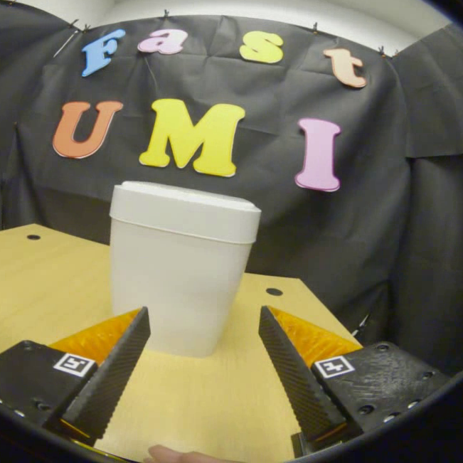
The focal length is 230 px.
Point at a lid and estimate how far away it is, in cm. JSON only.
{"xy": [194, 213], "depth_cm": 27.0}
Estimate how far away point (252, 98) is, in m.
0.74
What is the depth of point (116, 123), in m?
0.78
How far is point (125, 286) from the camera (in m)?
0.30
